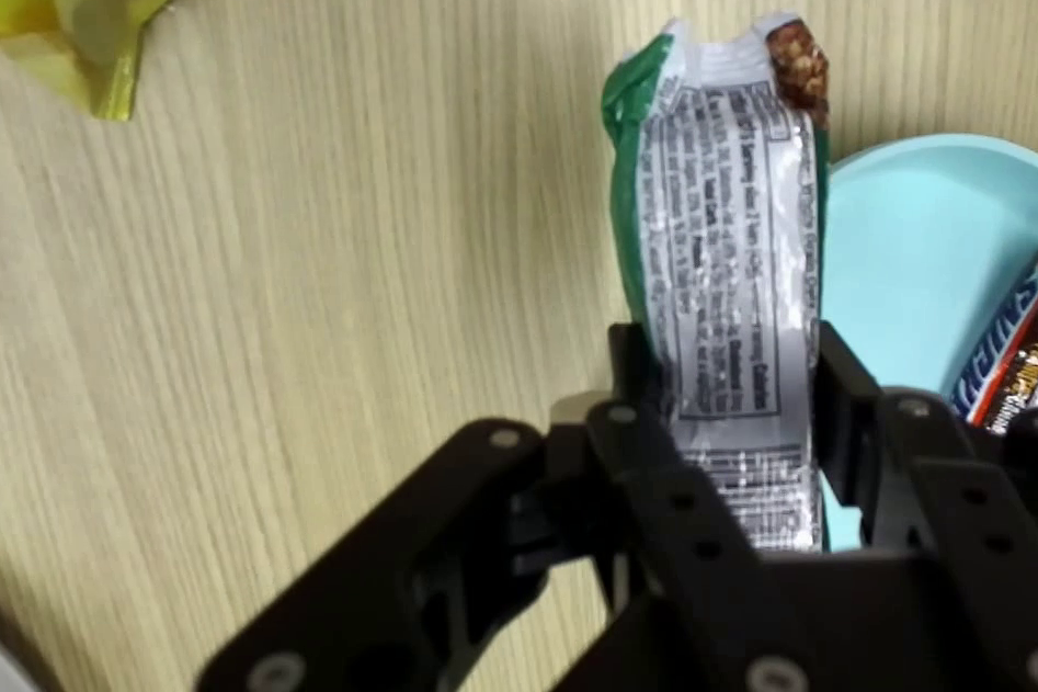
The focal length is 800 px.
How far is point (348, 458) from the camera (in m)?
0.27
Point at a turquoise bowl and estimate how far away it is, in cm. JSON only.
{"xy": [921, 233], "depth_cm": 26.6}
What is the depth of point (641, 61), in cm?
15.0
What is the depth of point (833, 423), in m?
0.14
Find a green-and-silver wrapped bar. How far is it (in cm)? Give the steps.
Position in the image: (729, 199)
Edges: (624, 281), (821, 281)
Size in pixels = 821 - 624 = 197 px
Physical size: about 3.5 cm
Distance from the camera = focal length * physical size / size in pixels = 800 * 3.5 / 197 = 14.2 cm
